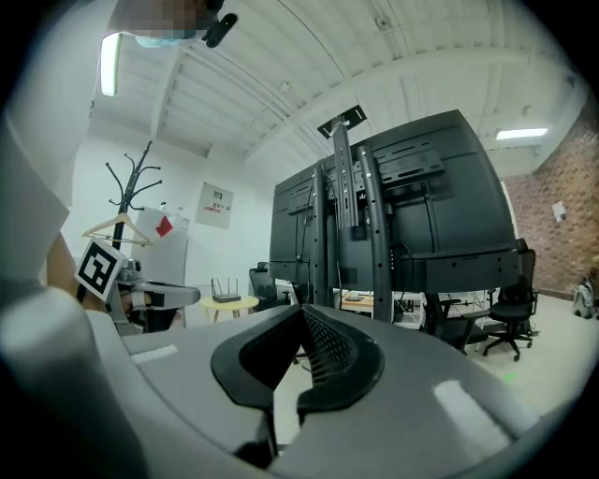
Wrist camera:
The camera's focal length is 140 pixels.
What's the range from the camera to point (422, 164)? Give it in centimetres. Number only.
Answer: 31.9
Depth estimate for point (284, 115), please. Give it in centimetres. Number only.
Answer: 134.8
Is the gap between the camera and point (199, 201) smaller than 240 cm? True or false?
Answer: true
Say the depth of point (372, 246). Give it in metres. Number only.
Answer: 0.367
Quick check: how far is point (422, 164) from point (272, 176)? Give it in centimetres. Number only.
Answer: 286.8
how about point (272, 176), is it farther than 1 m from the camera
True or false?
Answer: true
